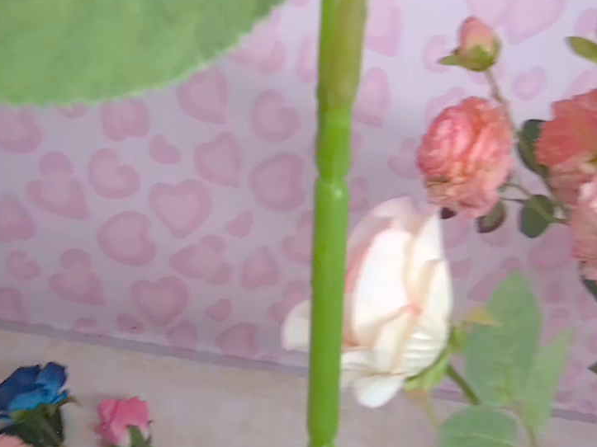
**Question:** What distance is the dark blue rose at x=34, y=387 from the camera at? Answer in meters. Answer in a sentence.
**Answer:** The distance from the camera to the dark blue rose at x=34, y=387 is 0.554 meters.

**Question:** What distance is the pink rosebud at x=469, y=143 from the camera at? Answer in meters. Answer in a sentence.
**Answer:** The distance from the camera to the pink rosebud at x=469, y=143 is 0.356 meters.

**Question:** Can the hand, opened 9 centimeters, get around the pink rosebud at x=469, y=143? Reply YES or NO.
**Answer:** YES

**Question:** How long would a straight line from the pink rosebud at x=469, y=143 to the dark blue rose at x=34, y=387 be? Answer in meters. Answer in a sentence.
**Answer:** The distance separating the pink rosebud at x=469, y=143 and the dark blue rose at x=34, y=387 is roughly 0.472 meters.

